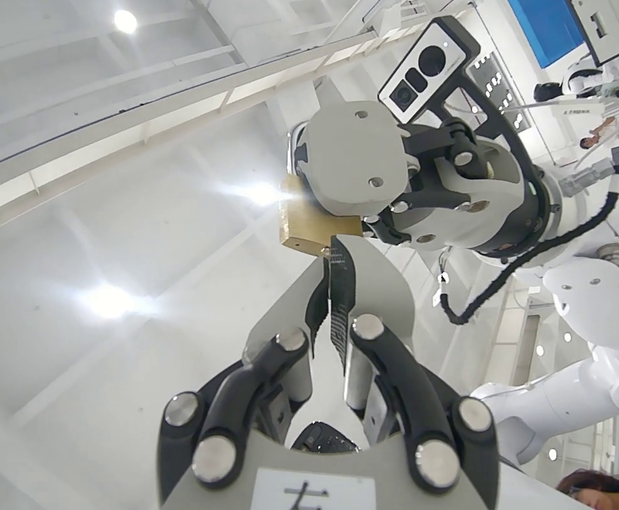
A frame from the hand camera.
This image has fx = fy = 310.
**Question:** Depth check: which is nearer the camera, the lock located at (313, 234) or point (4, 138)?
**Answer:** The lock located at (313, 234).

**Question:** For this image, determine the depth of point (187, 156).
**Answer:** Around 306 centimetres.

**Question:** Depth reading at point (74, 405)?
**Answer:** Around 237 centimetres.

**Question:** From this vantage point, how far off is point (250, 197)?
**Answer:** Around 334 centimetres.

**Question:** Say whether point (265, 279) sits closer to the lens than point (149, 382) does.
**Answer:** No.

